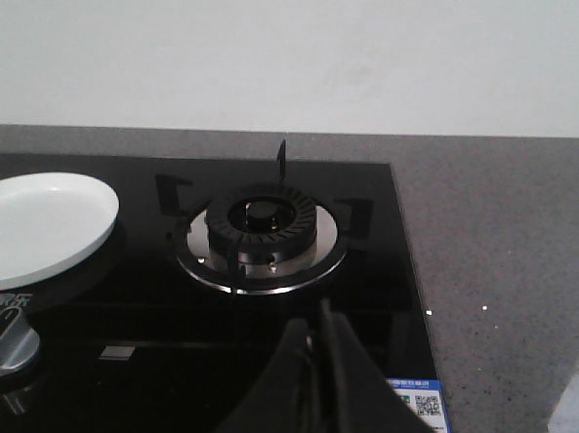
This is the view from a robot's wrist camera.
<question>sideways move needed to align with the black cooktop (meters)? Roughly is fine.</question>
<answer>left: 0.13 m</answer>
<question>How big is the sideways gap from the hand to the silver knob, and which way (meters)? Roughly is fine.</question>
<answer>left: 0.21 m</answer>
<question>Given the gripper's current pointing direction, how far ahead of the fingertips is the black cooktop (meters)? Roughly is fine.</question>
<answer>0.22 m</answer>
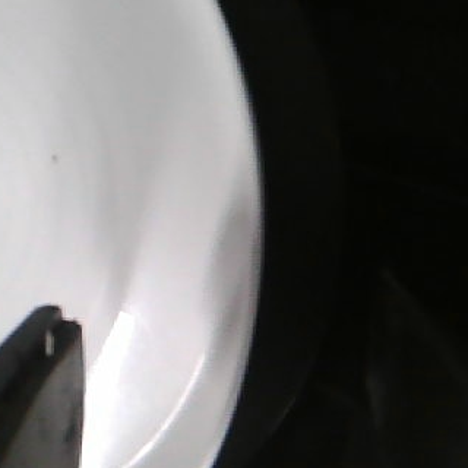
<question>sideways move needed to align with the plate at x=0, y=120 (meters)? Roughly is fine.</question>
<answer>left: 0.05 m</answer>
<question>Given the gripper's current pointing direction, how far ahead of the fingertips is the plate (meters)? Roughly is fine.</question>
<answer>0.06 m</answer>
